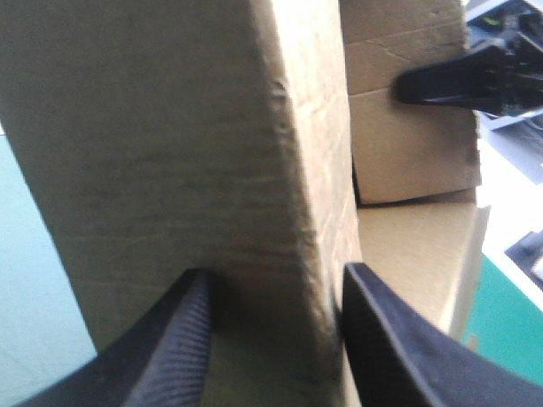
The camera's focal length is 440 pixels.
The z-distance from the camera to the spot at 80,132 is 11.4 cm.
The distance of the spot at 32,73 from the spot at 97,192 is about 3.4 cm.
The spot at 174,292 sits 10.2 cm from the camera.
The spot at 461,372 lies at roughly 6.9 cm from the camera.
